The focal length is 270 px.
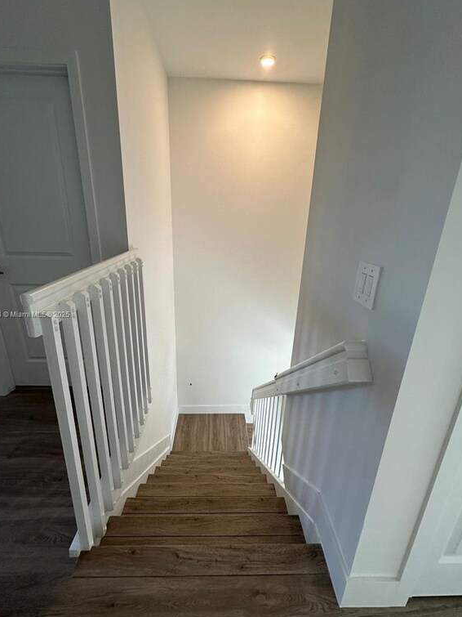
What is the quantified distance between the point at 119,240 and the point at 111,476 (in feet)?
3.90

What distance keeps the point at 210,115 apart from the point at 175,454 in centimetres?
337

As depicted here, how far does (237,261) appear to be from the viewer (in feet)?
10.5

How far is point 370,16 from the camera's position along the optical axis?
35.0 inches

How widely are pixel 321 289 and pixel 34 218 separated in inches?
69.7

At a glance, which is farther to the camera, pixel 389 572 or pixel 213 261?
pixel 213 261

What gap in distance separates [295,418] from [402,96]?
150 centimetres

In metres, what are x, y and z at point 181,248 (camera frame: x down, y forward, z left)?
(-0.69, 3.12, 0.58)

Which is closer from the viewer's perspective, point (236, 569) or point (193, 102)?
point (236, 569)

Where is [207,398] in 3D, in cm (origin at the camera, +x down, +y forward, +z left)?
(127, 375, 34)

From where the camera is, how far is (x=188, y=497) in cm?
154

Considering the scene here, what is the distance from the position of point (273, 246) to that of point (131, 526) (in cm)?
279

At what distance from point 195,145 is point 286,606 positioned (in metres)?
3.29

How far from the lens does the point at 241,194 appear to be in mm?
2968

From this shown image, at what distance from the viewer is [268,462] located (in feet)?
7.33

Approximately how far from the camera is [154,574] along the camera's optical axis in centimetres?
90

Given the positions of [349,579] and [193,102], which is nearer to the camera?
[349,579]

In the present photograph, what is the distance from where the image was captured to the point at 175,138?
2.75 meters

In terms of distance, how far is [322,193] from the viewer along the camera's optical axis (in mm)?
1327

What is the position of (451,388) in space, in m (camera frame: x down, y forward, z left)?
(0.20, 0.67, -0.54)

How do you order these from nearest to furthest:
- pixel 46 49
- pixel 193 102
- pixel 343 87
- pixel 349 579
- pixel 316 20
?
pixel 349 579
pixel 343 87
pixel 46 49
pixel 316 20
pixel 193 102

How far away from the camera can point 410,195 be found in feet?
2.21

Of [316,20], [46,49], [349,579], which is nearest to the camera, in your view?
[349,579]
